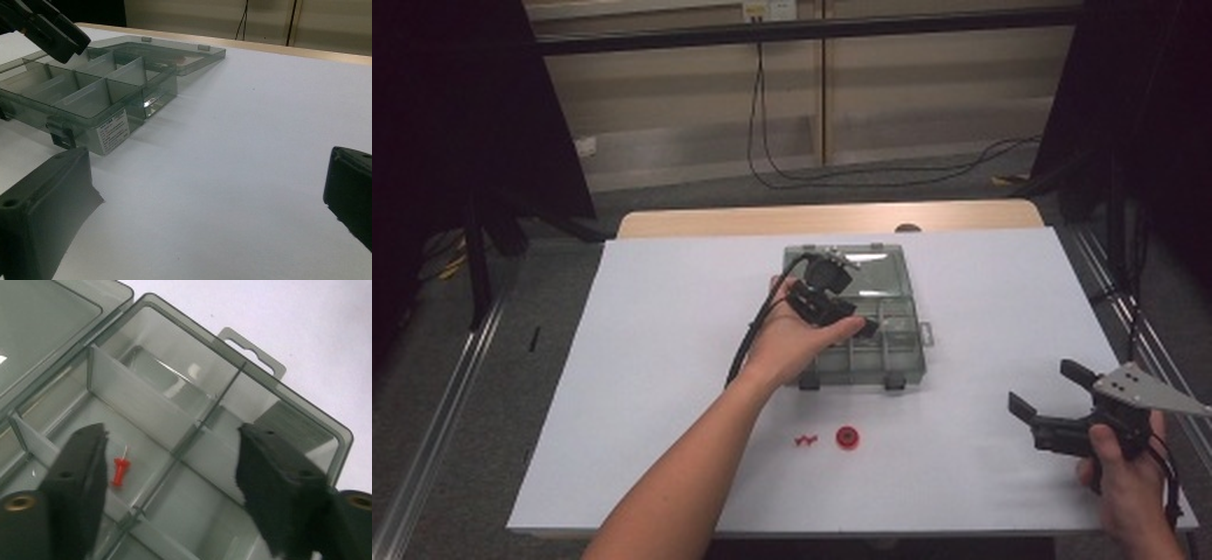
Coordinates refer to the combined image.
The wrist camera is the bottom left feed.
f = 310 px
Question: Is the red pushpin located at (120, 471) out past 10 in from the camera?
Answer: No

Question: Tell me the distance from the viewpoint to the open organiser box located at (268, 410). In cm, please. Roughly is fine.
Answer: Around 18 cm

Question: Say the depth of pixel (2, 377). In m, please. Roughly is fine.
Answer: Around 0.16 m

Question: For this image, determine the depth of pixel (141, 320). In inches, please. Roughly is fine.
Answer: Around 7 in

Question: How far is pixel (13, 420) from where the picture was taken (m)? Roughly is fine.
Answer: Around 0.11 m

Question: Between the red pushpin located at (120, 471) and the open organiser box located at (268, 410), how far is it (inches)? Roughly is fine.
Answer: Around 3 in

